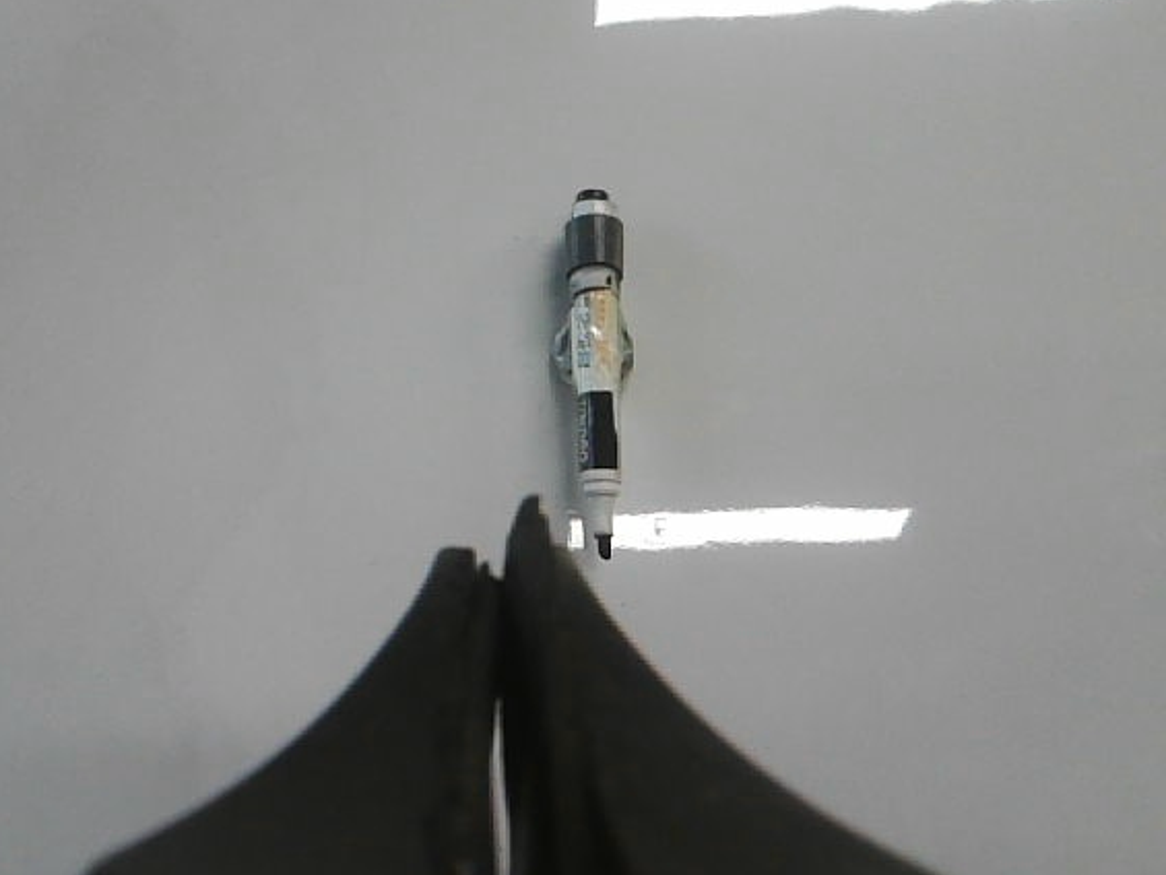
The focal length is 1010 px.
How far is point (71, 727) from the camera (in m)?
0.357
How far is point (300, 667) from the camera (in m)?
0.361
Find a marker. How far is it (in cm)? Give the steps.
Pixel: (595, 349)
Edge pixels: (593, 190), (593, 537)
Apparent size = 537 − 190 = 347 px
Real size ≈ 12.2 cm
Depth = focal length × real size / apparent size = 1010 × 12.2 / 347 = 35.5 cm
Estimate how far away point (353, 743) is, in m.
0.077
